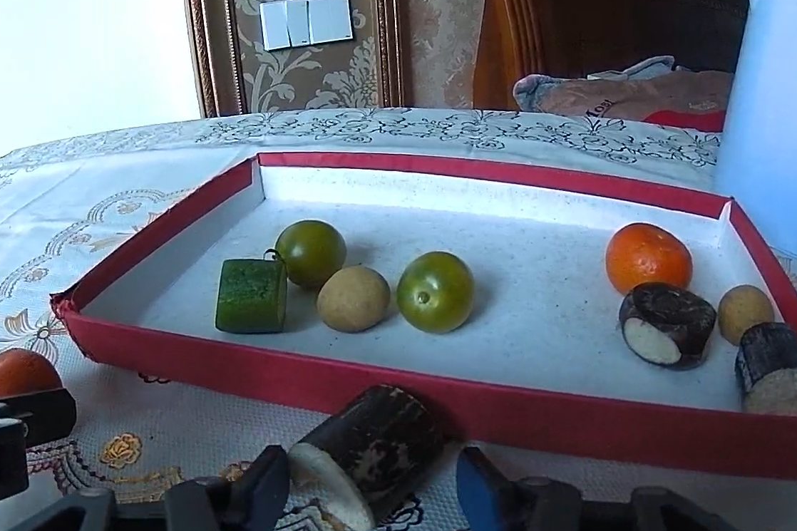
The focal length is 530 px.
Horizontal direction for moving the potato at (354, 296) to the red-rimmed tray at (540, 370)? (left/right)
right
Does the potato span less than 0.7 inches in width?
no
